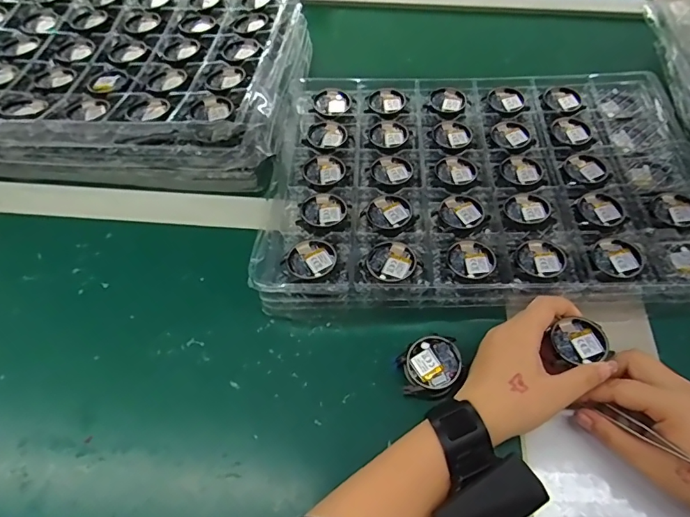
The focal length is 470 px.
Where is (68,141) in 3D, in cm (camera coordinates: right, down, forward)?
(-28.9, -12.4, 52.6)

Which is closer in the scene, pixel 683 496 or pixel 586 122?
pixel 683 496

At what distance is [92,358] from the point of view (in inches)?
17.52

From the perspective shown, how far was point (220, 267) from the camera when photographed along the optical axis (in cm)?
48.2

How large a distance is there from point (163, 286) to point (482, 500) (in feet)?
1.14

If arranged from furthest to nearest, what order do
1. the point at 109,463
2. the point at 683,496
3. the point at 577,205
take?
the point at 577,205, the point at 109,463, the point at 683,496

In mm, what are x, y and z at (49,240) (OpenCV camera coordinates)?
(-304, -18, 518)

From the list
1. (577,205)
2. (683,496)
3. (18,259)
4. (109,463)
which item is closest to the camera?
(683,496)

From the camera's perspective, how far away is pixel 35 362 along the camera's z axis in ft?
1.46

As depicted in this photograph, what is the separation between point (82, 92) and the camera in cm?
56.0

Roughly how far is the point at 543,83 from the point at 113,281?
0.53m

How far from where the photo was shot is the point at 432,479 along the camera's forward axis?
0.31 metres

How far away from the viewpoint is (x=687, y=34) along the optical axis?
21.51 inches

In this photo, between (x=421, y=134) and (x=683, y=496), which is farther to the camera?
(x=421, y=134)

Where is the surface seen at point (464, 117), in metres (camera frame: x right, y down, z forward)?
(0.141, -0.166, 0.540)

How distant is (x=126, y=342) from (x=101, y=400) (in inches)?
2.07

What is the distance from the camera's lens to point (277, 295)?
16.47 inches

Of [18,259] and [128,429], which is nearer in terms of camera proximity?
[128,429]

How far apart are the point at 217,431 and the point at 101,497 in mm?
94

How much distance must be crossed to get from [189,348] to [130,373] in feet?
0.17

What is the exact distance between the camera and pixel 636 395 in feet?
1.07

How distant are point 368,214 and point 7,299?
14.05 inches

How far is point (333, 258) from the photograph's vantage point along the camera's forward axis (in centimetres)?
42.9
